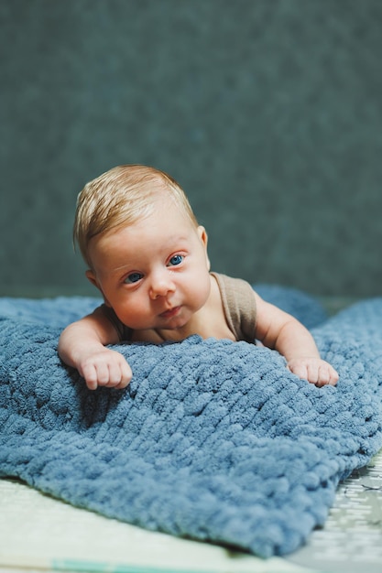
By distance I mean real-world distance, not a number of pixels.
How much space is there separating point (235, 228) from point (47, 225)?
698 mm

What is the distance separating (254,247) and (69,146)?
761 mm

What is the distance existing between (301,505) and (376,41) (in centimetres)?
189

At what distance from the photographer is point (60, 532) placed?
1.89ft

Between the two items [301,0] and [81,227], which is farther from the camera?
[301,0]

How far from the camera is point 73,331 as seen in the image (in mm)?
798

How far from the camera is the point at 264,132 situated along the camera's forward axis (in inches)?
85.3

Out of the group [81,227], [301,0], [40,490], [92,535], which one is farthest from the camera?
[301,0]

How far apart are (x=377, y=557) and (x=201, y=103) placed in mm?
1868

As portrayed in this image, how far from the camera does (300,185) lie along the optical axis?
7.12 ft

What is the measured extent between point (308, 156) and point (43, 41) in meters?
1.02

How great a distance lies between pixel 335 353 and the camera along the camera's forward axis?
892mm

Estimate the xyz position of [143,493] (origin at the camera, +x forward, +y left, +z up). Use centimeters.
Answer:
(59, 4, -20)

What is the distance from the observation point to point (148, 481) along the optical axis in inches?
24.0

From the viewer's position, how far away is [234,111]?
2172 millimetres

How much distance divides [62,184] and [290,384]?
68.6 inches

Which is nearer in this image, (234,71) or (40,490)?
(40,490)

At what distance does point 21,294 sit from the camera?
84.1 inches

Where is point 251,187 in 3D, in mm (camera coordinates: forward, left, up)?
(2193, -211, 347)

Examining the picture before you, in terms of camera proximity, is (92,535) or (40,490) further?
(40,490)

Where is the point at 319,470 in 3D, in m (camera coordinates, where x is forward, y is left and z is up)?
(0.60, -0.12, -0.18)

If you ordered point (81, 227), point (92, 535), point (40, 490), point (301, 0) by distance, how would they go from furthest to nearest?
point (301, 0), point (81, 227), point (40, 490), point (92, 535)

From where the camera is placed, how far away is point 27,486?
0.69 m
